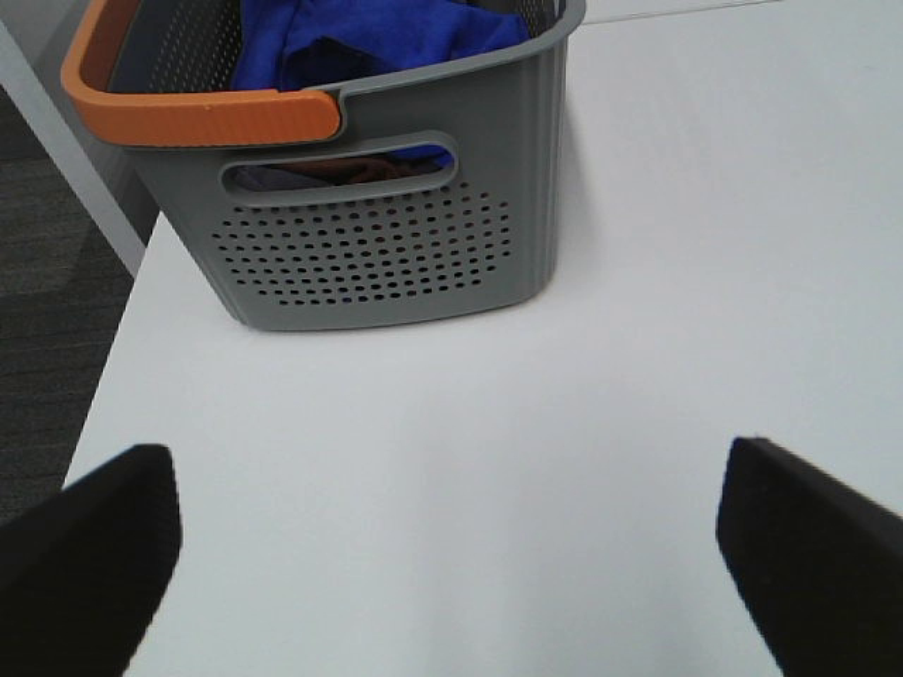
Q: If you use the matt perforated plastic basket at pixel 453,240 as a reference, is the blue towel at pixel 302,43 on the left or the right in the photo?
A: Left.
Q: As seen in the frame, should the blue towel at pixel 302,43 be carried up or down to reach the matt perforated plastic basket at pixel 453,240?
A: Down.
